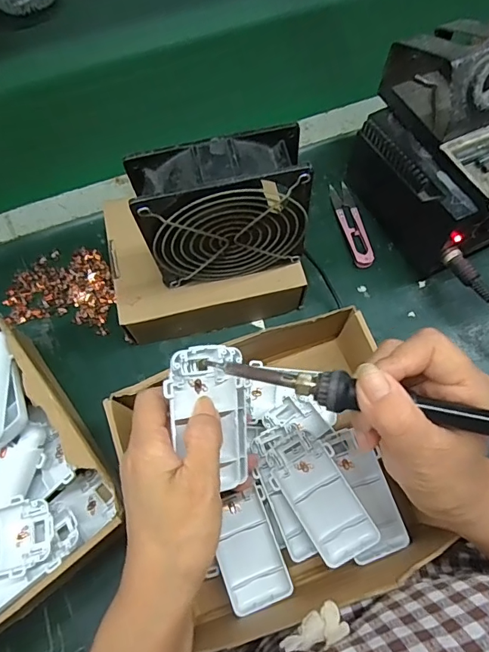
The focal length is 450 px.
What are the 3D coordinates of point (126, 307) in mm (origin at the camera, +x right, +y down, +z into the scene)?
(-100, -15, 381)

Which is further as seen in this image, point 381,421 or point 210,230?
point 210,230

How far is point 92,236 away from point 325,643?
395 millimetres

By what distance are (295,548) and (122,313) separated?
23.1 centimetres

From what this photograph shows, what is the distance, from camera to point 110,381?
406mm

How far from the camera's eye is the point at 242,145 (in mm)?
296

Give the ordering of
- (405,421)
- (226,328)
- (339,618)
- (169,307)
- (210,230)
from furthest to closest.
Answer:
(226,328) > (169,307) > (210,230) > (339,618) > (405,421)

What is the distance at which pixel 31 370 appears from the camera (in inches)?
13.50

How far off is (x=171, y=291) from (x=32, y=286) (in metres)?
0.157

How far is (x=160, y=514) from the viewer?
0.248 m

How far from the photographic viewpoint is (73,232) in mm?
462

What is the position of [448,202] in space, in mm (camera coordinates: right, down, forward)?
(168, -102, 370)

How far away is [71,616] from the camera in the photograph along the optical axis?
344mm

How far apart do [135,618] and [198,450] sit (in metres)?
0.094

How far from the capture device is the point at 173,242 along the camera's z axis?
0.324m

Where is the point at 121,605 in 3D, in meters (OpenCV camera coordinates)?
(-0.069, 0.157, 0.252)

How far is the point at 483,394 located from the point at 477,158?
0.229m

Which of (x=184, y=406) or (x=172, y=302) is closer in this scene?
(x=184, y=406)

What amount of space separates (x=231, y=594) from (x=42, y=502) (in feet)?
0.501

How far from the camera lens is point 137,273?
1.279 ft

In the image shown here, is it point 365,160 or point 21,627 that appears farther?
point 365,160

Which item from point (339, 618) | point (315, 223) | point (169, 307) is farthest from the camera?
point (315, 223)

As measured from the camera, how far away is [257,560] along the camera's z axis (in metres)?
0.337
